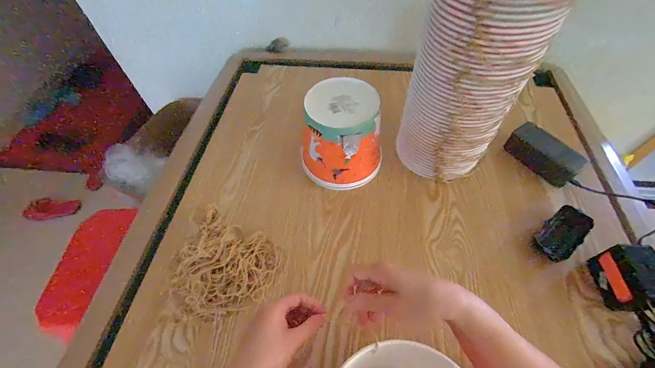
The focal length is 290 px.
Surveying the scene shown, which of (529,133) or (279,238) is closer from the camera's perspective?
(279,238)

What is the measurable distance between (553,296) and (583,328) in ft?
0.16

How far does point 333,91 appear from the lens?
501mm

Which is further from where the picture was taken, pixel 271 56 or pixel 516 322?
pixel 271 56

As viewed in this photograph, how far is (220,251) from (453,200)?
16.26 inches

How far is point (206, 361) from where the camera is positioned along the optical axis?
40.4 cm

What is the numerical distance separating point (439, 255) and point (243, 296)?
0.32 metres

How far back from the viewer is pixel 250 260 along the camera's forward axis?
0.46 m

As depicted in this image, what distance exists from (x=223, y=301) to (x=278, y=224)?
0.15 metres

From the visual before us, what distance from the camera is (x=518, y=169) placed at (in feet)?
1.88

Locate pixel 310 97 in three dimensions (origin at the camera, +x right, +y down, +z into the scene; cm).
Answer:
(-3.0, -14.8, 49.5)

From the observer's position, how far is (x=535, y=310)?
437 mm

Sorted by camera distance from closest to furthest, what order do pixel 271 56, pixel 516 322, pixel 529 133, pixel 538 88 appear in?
pixel 516 322 → pixel 529 133 → pixel 538 88 → pixel 271 56

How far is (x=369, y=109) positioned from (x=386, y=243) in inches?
9.00

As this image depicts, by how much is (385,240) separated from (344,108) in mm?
237

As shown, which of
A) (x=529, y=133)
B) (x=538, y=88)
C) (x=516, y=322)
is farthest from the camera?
(x=538, y=88)

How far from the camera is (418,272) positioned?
469mm

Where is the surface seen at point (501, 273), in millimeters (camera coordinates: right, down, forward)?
(279, 144, 465)

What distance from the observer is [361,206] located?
1.771ft

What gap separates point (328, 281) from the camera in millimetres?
460

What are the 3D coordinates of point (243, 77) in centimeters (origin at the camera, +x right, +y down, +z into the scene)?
(-22.1, -27.9, 75.9)

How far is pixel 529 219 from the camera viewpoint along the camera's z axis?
511mm

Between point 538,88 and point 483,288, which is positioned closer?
point 483,288
